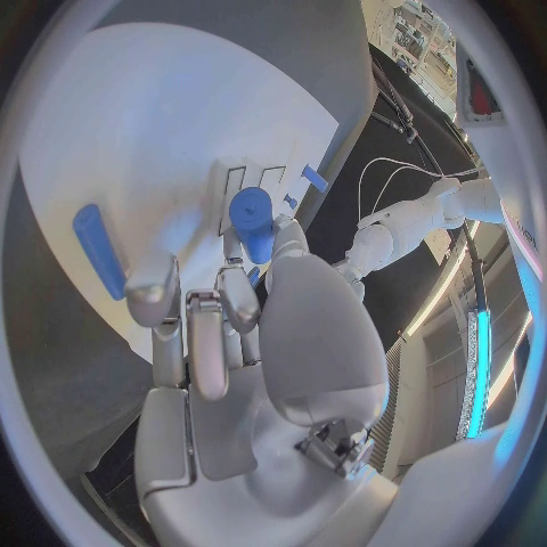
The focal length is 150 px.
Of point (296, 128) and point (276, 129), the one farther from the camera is point (296, 128).
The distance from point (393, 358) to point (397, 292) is 110.3cm.
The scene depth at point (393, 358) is 138.4cm.
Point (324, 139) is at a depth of 21.6cm.
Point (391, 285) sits 84.5cm from the camera.
